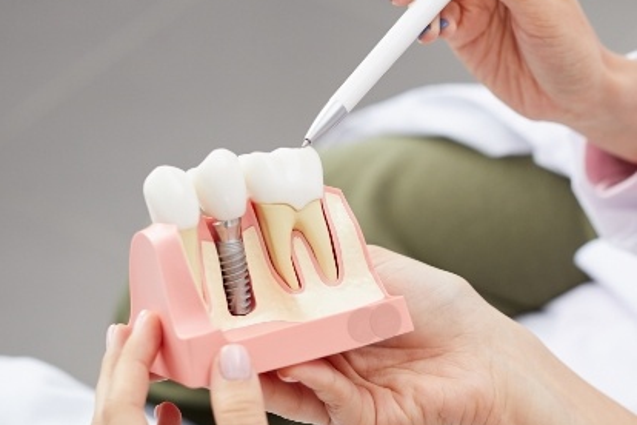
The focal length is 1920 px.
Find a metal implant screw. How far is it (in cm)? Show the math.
Position in the image: (234, 267)
Edge pixels: (225, 220), (242, 314)
Size in pixels = sqrt((242 - 225)**2 + (314 - 220)**2) = 96 px
True size ~ 3.6 cm
Depth = focal length * true size / size in pixels = 1920 * 3.6 / 96 = 72.0 cm
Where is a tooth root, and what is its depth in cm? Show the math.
Position in the image: (279, 239)
Edge pixels: (271, 204), (293, 290)
Size in pixels = sqrt((293 - 271)**2 + (290 - 204)**2) = 89 px
True size ~ 3.4 cm
Depth = focal length * true size / size in pixels = 1920 * 3.4 / 89 = 73.3 cm
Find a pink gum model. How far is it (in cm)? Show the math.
Position in the image: (259, 336)
Edge pixels: (133, 299), (410, 324)
Size in pixels = sqrt((410 - 133)**2 + (324 - 299)**2) = 278 px
True size ~ 10.1 cm
Depth = focal length * true size / size in pixels = 1920 * 10.1 / 278 = 69.8 cm
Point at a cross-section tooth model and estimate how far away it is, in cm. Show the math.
Position in the image: (254, 267)
Edge pixels: (134, 236), (405, 304)
Size in pixels = sqrt((405 - 134)**2 + (304 - 236)**2) = 279 px
True size ~ 10.5 cm
Depth = focal length * true size / size in pixels = 1920 * 10.5 / 279 = 72.3 cm
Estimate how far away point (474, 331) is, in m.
0.754
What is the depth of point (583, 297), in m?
0.985
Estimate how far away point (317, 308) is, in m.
0.722
